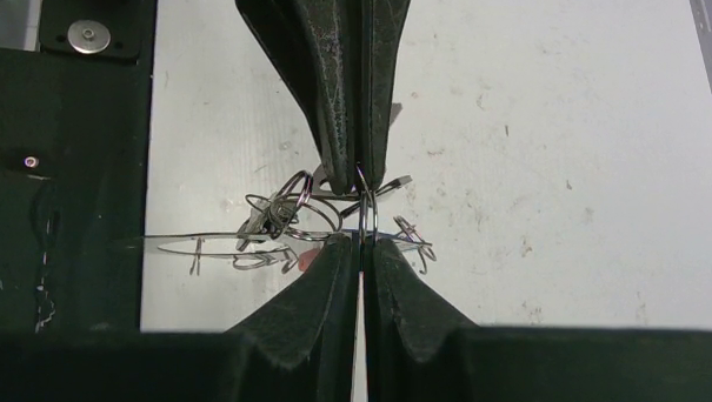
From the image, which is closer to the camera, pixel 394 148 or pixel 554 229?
pixel 394 148

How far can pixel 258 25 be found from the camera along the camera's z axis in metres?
0.159

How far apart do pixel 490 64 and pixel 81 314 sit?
0.445m

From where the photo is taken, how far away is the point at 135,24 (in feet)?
1.352

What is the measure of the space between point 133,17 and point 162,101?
0.074 meters

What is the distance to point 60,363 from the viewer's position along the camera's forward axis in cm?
3.3

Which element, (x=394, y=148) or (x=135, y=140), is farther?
(x=394, y=148)

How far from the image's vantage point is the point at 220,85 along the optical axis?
17.01 inches

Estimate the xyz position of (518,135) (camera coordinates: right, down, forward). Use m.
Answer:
(0.173, -0.070, 0.536)

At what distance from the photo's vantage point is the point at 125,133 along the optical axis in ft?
1.295

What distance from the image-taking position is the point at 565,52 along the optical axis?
591mm

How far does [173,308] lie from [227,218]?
78mm

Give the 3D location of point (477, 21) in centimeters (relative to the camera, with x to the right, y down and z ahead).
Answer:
(13.4, -19.8, 55.2)

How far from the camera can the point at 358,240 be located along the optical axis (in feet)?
0.458

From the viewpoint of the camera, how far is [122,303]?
1.213 ft

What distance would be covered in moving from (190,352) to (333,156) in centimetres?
10.4

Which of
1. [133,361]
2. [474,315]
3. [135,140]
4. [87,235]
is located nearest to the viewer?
[133,361]
